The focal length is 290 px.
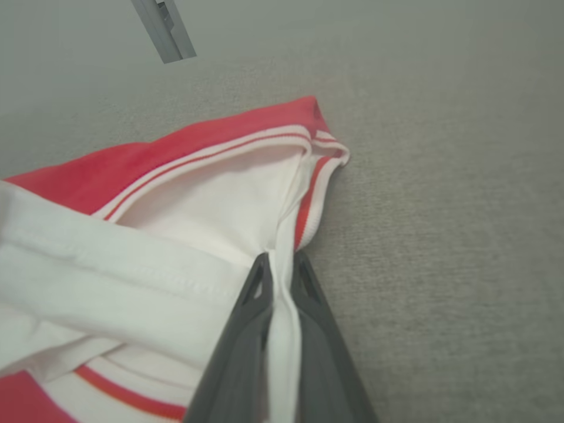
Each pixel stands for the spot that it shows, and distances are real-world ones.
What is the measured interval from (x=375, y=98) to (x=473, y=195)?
84mm

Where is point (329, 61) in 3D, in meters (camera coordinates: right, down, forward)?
(0.034, -0.107, 0.216)

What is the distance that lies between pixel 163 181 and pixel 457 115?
137 mm

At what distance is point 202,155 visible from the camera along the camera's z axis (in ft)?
0.371

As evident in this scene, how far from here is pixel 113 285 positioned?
0.095 m

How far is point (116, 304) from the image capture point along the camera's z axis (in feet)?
0.299

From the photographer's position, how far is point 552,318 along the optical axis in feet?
0.249

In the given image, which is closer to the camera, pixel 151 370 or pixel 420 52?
pixel 151 370

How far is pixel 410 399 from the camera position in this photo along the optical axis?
7.2 centimetres

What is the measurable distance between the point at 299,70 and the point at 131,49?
0.521 meters

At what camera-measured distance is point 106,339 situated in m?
0.088

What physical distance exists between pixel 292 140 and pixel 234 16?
544 millimetres

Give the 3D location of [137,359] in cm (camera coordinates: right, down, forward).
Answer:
(-4.6, 4.7, 8.6)

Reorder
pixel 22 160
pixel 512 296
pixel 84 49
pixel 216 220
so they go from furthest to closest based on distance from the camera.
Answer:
pixel 84 49
pixel 22 160
pixel 216 220
pixel 512 296

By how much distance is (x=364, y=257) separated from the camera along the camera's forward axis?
3.95 inches

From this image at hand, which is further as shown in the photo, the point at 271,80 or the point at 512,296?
the point at 271,80

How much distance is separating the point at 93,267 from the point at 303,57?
0.214 metres

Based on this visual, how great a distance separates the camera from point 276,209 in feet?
0.357

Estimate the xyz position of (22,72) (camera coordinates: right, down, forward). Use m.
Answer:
(-0.559, -0.300, 0.615)

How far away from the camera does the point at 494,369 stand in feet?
0.235

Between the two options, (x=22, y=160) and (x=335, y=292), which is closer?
(x=335, y=292)

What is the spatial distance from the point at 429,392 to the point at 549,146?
11.1cm

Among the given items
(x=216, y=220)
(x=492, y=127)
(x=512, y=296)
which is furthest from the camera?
(x=492, y=127)
